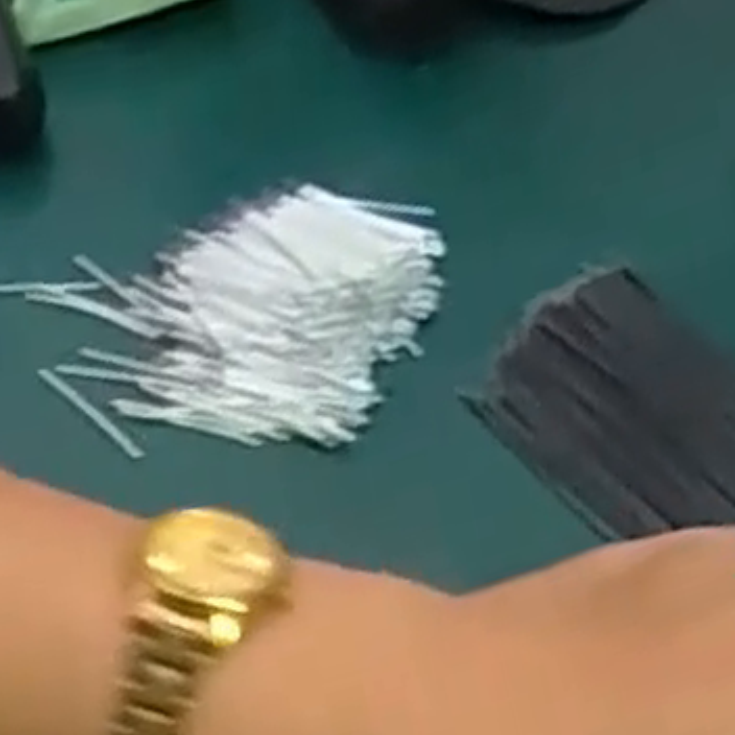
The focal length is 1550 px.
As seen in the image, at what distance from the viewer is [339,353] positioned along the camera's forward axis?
426mm

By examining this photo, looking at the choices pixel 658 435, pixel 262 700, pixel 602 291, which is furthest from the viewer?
pixel 602 291

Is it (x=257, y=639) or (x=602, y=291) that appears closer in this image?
(x=257, y=639)

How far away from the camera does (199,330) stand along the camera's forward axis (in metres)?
0.431

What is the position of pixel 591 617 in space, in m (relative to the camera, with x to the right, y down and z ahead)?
(0.043, 0.047, 0.291)

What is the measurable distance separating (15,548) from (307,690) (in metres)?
0.060

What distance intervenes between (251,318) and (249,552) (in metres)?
0.151

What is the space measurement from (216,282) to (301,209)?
3.7cm

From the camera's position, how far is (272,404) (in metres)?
0.416

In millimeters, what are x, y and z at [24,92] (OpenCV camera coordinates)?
(-101, -80, 460)

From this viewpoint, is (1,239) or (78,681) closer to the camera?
(78,681)

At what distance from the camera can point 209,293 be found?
43.7cm

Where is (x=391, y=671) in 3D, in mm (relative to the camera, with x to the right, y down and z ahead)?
(4, 56, 282)

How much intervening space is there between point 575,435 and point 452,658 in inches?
5.49

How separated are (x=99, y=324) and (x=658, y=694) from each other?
21.7cm

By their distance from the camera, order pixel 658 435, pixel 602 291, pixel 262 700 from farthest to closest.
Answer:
1. pixel 602 291
2. pixel 658 435
3. pixel 262 700

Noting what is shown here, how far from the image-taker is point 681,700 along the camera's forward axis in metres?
0.279

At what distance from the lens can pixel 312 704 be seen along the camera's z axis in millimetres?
274

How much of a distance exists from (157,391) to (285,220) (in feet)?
0.218

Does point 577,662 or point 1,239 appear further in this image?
point 1,239

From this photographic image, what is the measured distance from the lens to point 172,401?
420 mm

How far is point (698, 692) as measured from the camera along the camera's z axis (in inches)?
11.01

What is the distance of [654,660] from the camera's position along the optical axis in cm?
28.2
